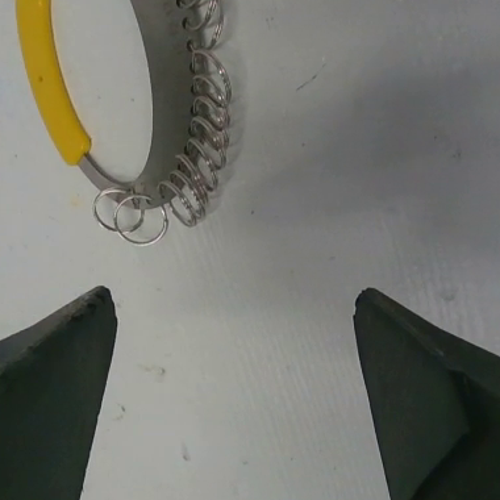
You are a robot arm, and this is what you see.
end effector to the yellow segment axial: 123 mm
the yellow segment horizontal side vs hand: left
